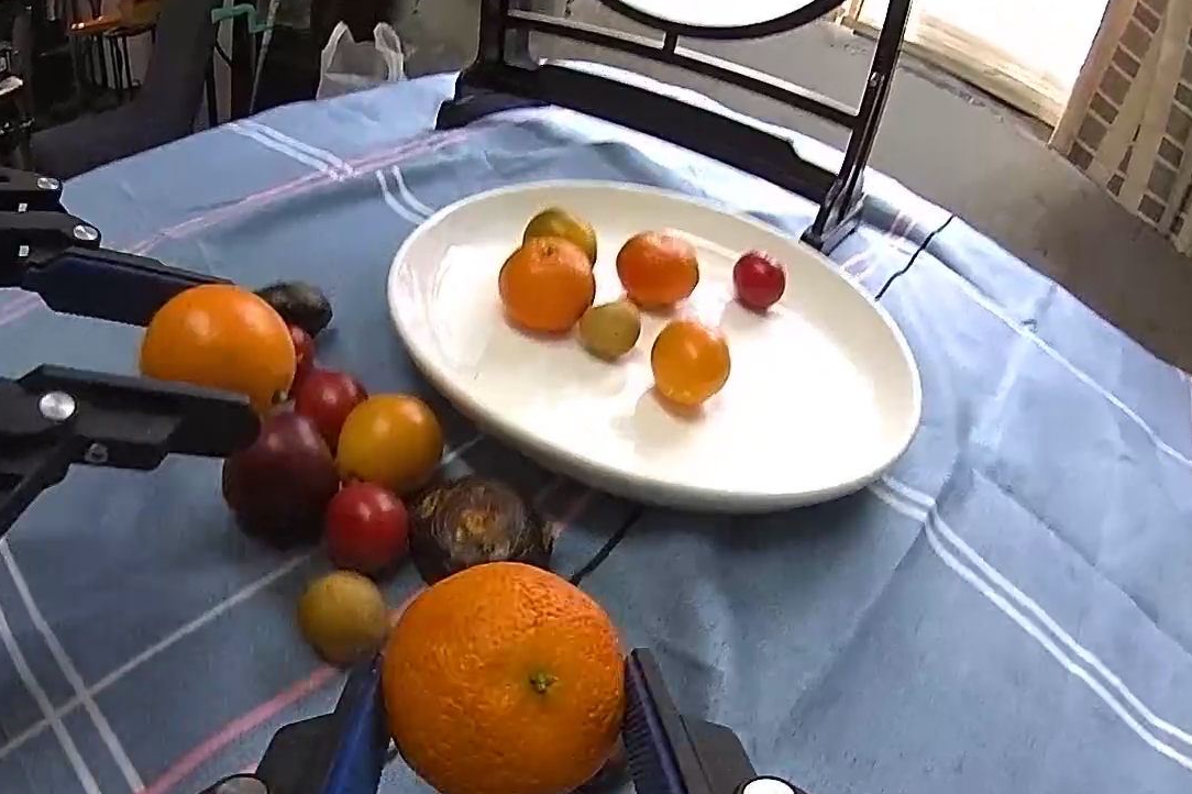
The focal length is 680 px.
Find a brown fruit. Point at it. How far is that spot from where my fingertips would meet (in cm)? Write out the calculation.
Where the fingertips would meet: at (513, 682), depth ≈ 12.9 cm
Brown fruit: at (478, 525), depth ≈ 21.1 cm
Ahead = object depth − fingertip depth = 21.1 − 12.9 = 8.2 cm
Right of the fingertips ≈ -1.0 cm
Down from the fingertips ≈ -2.7 cm
Straight-line distance = √(ahead² + right² + down²) = √(8.2² + (-1.0)² + (-2.7)²) = 8.7 cm
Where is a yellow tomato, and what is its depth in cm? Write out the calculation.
Location: (392, 443)
Edge pixels: (341, 427), (441, 455)
Span in the image = √((441 − 341)² + (455 − 427)²) = 104 px
Physical span ≈ 3.6 cm
Distance from the camera = focal length × physical span / span in the image = 680 × 3.6 / 104 = 23.5 cm
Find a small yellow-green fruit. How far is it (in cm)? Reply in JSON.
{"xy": [342, 617], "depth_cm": 18.7}
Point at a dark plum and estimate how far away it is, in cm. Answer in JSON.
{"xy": [277, 475], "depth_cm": 21.0}
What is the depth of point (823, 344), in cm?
32.7
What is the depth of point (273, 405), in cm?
15.2
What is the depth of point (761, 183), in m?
0.518
